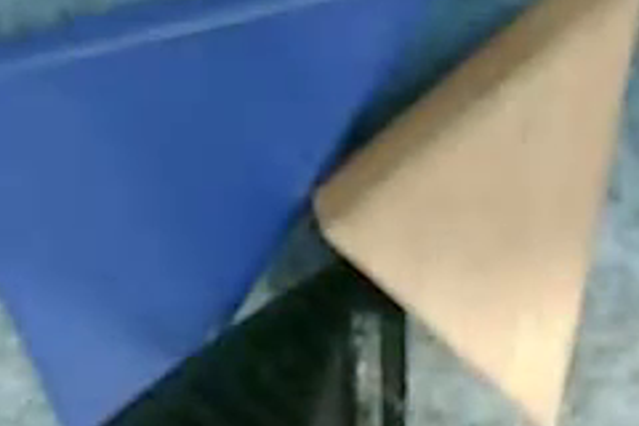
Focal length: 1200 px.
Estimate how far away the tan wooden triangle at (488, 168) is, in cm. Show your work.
Real size ~ 2.1 cm
Edge pixels: (370, 143), (605, 193)
Size in pixels = sqrt((605 - 370)**2 + (193 - 143)**2) = 240 px
Distance = focal length * real size / size in pixels = 1200 * 2.1 / 240 = 10.5 cm
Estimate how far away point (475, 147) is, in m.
0.102
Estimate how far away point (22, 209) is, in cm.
11.0
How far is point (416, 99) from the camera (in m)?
0.110
